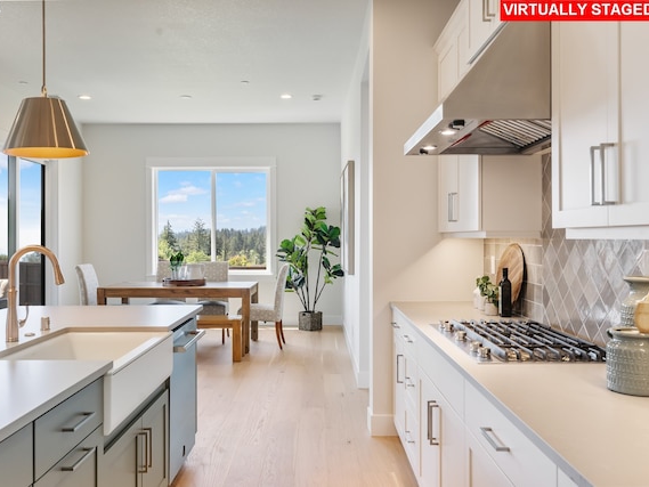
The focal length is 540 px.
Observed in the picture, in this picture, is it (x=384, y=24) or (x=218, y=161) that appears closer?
(x=384, y=24)

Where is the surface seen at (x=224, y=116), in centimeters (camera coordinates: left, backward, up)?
(133, -708, 167)

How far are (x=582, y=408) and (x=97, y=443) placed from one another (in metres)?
1.39

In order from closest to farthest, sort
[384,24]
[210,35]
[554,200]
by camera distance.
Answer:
[554,200] → [384,24] → [210,35]

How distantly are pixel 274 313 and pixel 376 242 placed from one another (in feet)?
9.29

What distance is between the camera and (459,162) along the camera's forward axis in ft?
9.82

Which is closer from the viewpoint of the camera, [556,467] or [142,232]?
[556,467]

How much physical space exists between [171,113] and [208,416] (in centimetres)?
437

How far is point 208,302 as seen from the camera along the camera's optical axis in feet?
20.6

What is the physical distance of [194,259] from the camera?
776 centimetres

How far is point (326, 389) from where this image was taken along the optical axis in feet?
14.8

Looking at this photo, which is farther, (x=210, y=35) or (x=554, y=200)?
(x=210, y=35)

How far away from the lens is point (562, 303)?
2.44 meters

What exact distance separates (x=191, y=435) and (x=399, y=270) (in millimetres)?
1554

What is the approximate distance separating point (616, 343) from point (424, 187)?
2028 mm

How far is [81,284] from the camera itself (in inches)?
225

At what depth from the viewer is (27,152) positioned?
8.28ft

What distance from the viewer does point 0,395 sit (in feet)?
4.40

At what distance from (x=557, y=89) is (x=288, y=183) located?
19.5ft

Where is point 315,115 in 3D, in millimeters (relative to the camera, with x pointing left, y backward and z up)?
(122, -7081, 1683)

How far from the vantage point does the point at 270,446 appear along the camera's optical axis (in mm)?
3273

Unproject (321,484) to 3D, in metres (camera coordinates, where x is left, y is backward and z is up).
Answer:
(0.02, -2.78, -1.24)

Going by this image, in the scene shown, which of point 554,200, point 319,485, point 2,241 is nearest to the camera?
point 554,200
